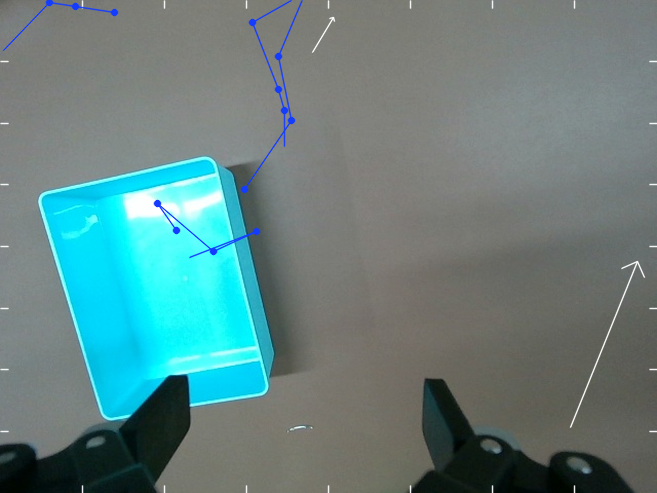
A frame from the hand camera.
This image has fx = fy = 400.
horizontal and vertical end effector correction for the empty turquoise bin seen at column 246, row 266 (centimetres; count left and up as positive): 11.2, 0.4
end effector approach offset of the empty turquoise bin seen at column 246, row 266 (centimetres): 41.0
